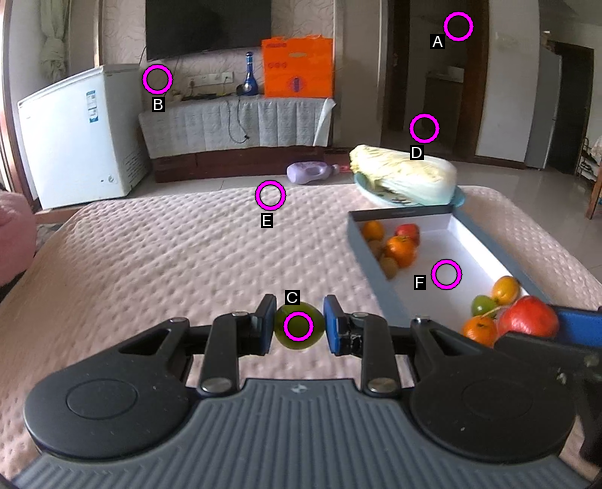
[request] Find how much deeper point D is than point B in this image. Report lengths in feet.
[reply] Estimated 4.9 ft.
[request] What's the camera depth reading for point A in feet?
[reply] I'd estimate 7.9 ft.
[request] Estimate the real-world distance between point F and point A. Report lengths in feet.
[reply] Roughly 12.8 ft in a straight line.
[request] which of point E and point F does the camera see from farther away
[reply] It's point E.
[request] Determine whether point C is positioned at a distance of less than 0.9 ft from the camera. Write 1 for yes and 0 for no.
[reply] 1
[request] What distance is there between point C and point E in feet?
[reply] Just about 1.2 ft.
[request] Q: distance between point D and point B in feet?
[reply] Close to 10.1 ft.
